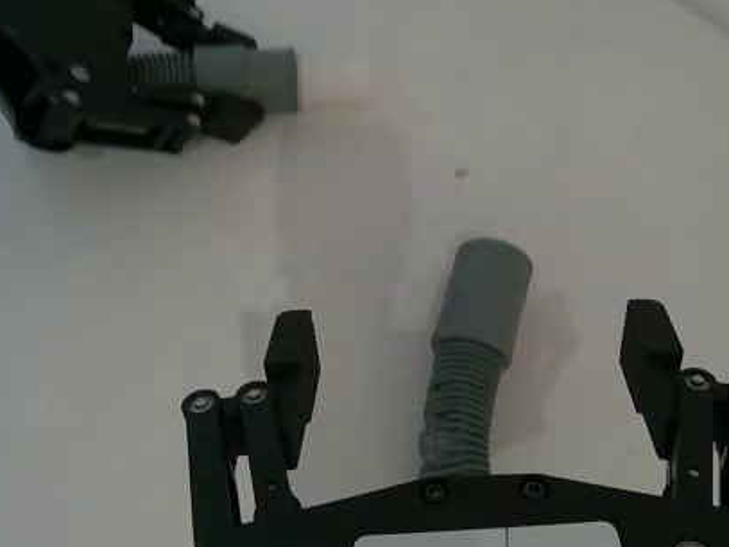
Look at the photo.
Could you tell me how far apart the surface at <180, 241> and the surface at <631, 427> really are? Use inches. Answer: Approx. 7 in.
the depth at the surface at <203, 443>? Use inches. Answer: Approx. 6 in.
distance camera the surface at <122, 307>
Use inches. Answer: Approx. 10 in.
